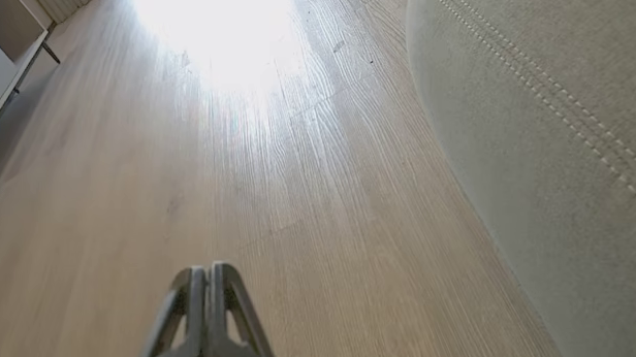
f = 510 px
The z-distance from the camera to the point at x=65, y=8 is 3.17 m.
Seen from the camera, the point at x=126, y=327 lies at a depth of 0.83 m.
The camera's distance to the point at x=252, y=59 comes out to 1.33 m.
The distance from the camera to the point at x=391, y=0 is 1.18 m.
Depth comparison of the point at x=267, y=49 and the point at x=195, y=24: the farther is the point at x=195, y=24.
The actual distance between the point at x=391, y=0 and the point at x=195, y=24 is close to 0.82 m.
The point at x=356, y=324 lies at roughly 0.65 m from the camera.
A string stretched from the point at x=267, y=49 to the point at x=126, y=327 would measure 0.79 m.
